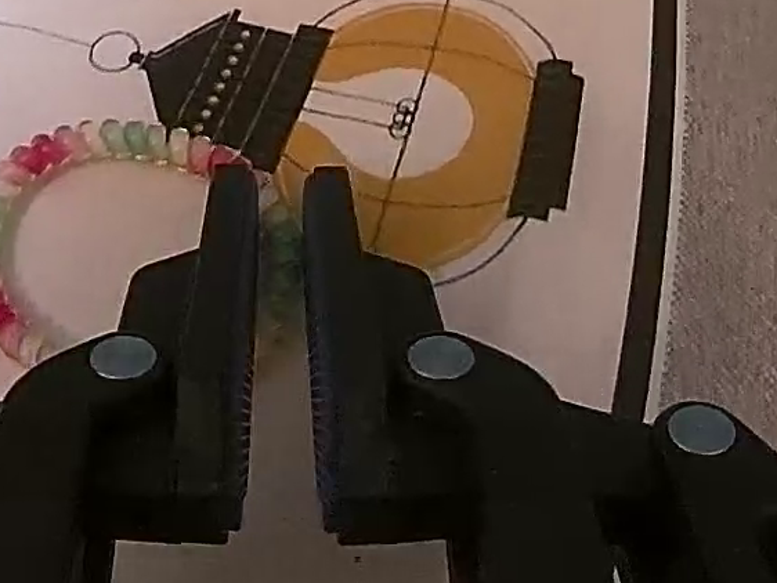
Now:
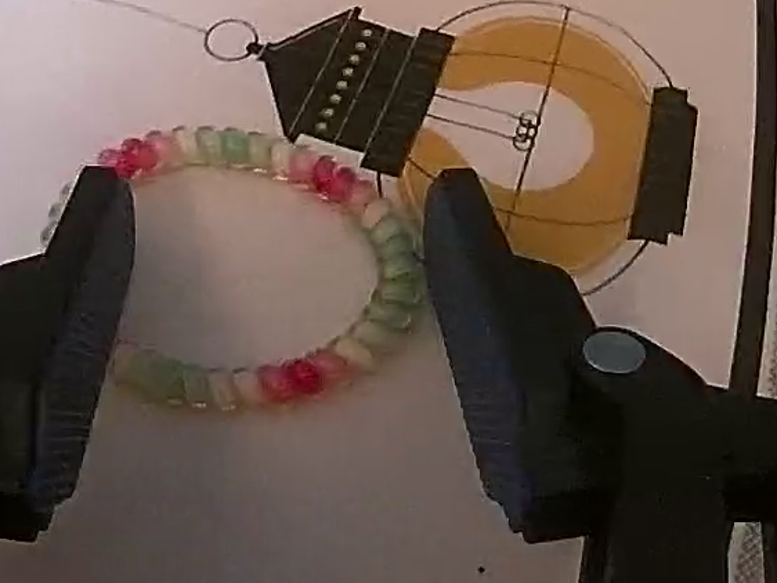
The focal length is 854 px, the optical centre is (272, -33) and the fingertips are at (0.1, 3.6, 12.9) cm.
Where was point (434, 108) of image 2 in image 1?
[311, 102]
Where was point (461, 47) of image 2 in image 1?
[339, 40]
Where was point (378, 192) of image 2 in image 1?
[264, 182]
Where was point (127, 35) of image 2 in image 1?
[19, 54]
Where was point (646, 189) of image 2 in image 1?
[527, 166]
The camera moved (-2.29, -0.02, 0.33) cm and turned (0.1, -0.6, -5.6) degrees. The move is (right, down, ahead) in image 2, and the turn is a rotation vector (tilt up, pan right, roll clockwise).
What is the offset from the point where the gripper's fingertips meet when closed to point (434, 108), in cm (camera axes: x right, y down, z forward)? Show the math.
In image 1: (311, 102)
Lens distortion: small
With the camera's turn undone = (311, 102) rotated by (-0.1, 0.6, 5.6) degrees = (307, 107)
Parallax in x = 307 − 434 = -127 px
Pixels from centre = 307 − 272 = 35 px
Depth = (focal length × move right − pixels from centre × move ahead) / parallax = (854 × (-2.29) − 35 × 0.33) / (-127) = (-1955.66 − 11.55) / (-127) = -1967.21 / (-127) = 15.5 cm
Right of the camera = (x − centre x) × depth / focal length = (434 − 272) × 15.5 / 854 = 2.9 cm
Down from the camera = (y − centre y) × depth / focal length = (108 − (-33)) × 15.5 / 854 = 2.6 cm
From the fingertips = (right, down, depth) − fingertips = (2.9, 2.6, 15.5) − (0.1, 3.6, 12.9) = (2.8, -1.0, 2.6) cm
If I closed now, would that point be between the fingertips? no
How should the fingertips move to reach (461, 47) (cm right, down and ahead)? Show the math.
In image 1: (339, 40)
Lens distortion: small
With the camera's turn undone = (339, 40) rotated by (-0.1, 0.6, 5.6) degrees = (340, 48)
Parallax in x = 340 − 461 = -121 px
Pixels from centre = 340 − 272 = 68 px
Depth = (focal length × move right − pixels from centre × move ahead) / parallax = (854 × (-2.29) − 68 × 0.33) / (-121) = (-1955.66 − 22.44) / (-121) = -1978.1 / (-121) = 16.3 cm
Right of the camera = (x − centre x) × depth / focal length = (461 − 272) × 16.3 / 854 = 3.6 cm
Down from the camera = (y − centre y) × depth / focal length = (47 − (-33)) × 16.3 / 854 = 1.5 cm
From the fingertips = (right, down, depth) − fingertips = (3.6, 1.5, 16.3) − (0.1, 3.6, 12.9) = (3.5, -2.1, 3.4) cm
If I closed now, would that point be between the fingertips? no
